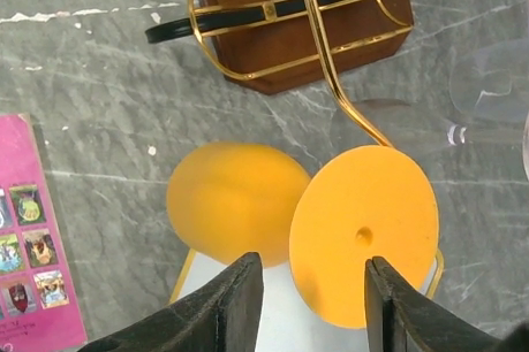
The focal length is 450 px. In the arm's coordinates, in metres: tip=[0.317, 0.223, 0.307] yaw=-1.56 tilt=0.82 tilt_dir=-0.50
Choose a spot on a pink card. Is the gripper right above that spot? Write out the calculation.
Pink card: at (16, 306)
Spot straight below the gripper: (296, 243)
Error right in the picture ~ -0.135 m
Error up in the picture ~ -0.105 m
Picture right, in the arm's axes = (cos(yaw), sin(yaw)) = (cos(-1.56), sin(-1.56)) = (0.011, -1.000)
Picture up, in the arm's axes = (-sin(yaw), cos(yaw)) = (1.000, 0.011)
Move = error right * picture right + error up * picture up = -0.135 * (0.011, -1.000) + (-0.105) * (1.000, 0.011) = (-0.106, 0.134) m
Goal = tip + move = (0.317, 0.223) + (-0.106, 0.134) = (0.211, 0.357) m
Distance to move = sqrt((-0.106)**2 + 0.134**2) = 0.171 m
Lined up (within 0.02 m)? 0.171 >= 0.02, so no
